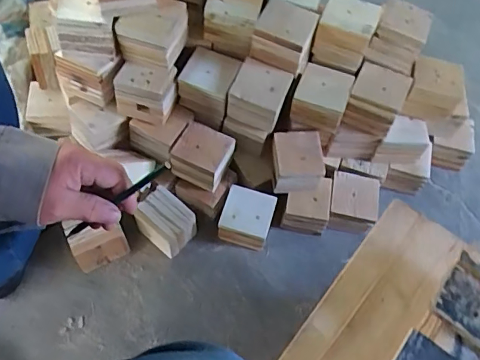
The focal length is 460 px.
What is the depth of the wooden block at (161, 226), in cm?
87.4
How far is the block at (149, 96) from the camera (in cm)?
82.0
